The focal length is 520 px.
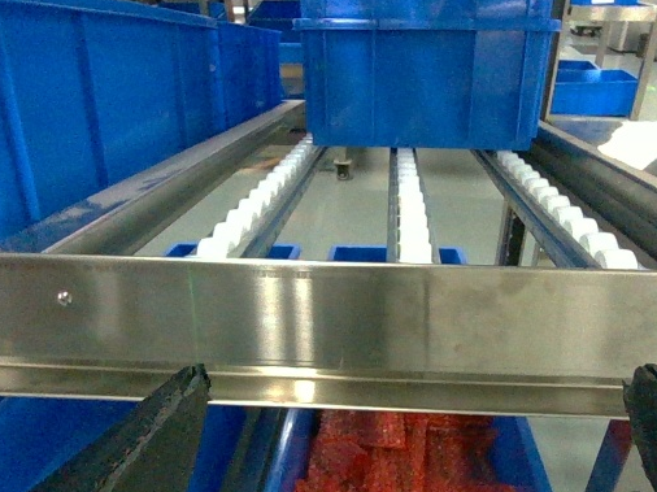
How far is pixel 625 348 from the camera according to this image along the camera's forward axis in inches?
10.95

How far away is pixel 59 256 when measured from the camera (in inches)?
11.82

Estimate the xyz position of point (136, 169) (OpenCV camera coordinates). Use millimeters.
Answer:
(-193, -77, 545)

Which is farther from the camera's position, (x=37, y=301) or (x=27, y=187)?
(x=27, y=187)

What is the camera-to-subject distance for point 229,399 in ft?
1.05

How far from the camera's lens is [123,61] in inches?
19.96

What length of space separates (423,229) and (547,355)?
0.16 m

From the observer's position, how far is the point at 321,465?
30.65 inches

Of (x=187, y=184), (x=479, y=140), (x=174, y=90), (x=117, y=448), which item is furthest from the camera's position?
(x=479, y=140)

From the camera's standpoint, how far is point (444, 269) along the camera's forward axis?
272 millimetres

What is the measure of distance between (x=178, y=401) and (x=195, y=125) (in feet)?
2.17

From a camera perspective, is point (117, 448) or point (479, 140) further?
point (479, 140)

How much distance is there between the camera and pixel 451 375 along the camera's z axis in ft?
1.00

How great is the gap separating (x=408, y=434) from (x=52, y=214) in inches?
25.05

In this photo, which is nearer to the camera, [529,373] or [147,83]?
[529,373]

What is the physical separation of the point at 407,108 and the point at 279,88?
1.417 ft

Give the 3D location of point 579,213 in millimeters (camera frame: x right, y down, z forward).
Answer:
(219, -28, 440)

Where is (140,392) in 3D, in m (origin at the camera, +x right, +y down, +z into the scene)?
(-0.116, 0.091, 0.330)

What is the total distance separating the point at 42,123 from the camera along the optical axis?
1.290ft

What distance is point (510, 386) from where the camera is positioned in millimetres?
306

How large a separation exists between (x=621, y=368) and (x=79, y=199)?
41.8 cm

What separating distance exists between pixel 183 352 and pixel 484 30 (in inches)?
22.11

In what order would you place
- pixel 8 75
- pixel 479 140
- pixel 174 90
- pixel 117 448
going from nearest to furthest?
pixel 117 448 → pixel 8 75 → pixel 174 90 → pixel 479 140
